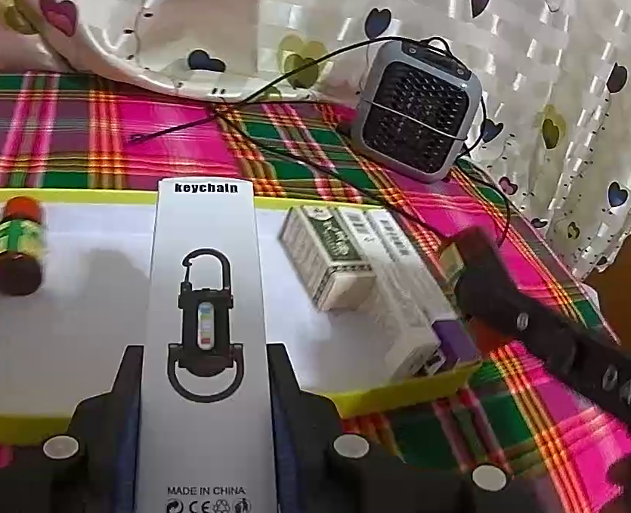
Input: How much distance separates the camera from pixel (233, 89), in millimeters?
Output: about 476 mm
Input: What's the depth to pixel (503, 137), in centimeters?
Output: about 74.8 cm
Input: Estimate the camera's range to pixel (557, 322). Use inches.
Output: about 6.2 in
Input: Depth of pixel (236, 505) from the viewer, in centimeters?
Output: about 8.7 cm
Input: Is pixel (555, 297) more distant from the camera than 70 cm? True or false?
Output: false
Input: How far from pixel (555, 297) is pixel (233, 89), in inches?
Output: about 15.8 in
